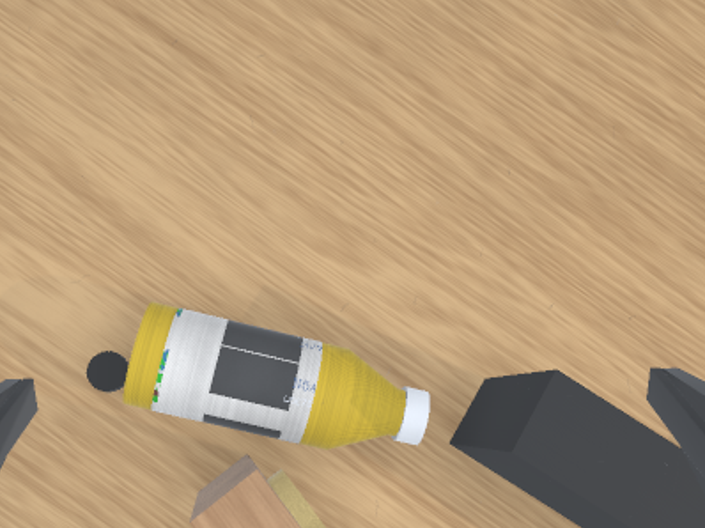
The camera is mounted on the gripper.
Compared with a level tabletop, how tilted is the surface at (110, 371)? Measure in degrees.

~0 deg

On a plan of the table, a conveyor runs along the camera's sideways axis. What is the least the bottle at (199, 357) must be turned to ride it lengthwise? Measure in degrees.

~12 deg

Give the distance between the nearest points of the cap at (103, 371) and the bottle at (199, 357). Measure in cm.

~0.4 centimetres

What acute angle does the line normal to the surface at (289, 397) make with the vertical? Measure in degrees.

~13 deg

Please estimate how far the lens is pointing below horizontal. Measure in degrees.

~76 deg

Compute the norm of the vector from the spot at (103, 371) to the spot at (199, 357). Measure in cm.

~6.9 centimetres

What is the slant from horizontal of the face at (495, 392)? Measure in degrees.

~90 deg

